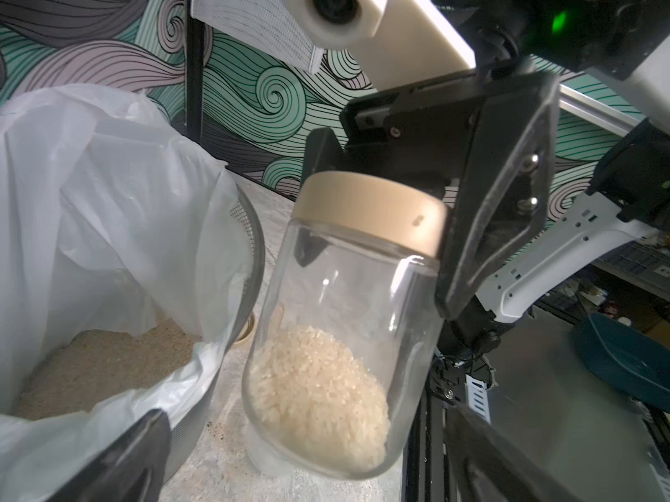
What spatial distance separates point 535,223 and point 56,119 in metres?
0.324

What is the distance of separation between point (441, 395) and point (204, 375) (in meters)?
0.463

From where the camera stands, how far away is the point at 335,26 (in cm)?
11.6

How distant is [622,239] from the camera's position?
0.356 metres

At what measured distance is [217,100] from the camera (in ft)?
2.403

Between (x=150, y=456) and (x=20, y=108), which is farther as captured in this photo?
(x=20, y=108)

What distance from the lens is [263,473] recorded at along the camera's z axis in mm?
338

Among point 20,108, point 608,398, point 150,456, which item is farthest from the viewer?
point 608,398

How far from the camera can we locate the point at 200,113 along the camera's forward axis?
0.755 metres

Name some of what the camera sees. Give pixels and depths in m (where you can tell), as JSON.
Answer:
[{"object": "white liner", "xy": [41, 218], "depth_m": 0.217}, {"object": "tan lid", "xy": [367, 208]}]

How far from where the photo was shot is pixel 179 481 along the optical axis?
302 millimetres

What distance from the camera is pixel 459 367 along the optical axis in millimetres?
531

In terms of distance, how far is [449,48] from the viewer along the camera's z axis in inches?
5.09

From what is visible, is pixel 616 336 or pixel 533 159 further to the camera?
pixel 616 336

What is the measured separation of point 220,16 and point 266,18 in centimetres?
9.8

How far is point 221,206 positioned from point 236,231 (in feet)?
0.089

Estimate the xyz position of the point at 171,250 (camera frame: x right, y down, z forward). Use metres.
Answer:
(-0.178, 0.000, 0.291)

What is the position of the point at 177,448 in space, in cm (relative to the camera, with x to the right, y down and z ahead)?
(-15.4, 18.0, 25.6)
